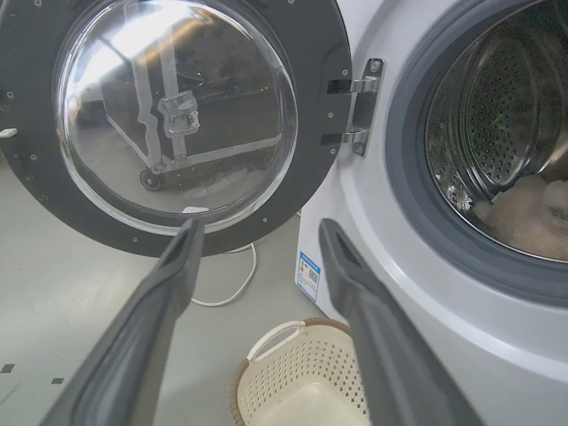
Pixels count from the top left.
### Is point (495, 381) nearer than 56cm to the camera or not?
yes

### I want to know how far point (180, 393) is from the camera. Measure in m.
0.535

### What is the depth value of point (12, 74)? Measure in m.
0.279

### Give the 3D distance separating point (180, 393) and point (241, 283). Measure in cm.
30.1

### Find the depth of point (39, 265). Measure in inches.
30.2

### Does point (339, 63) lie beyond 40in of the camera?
no

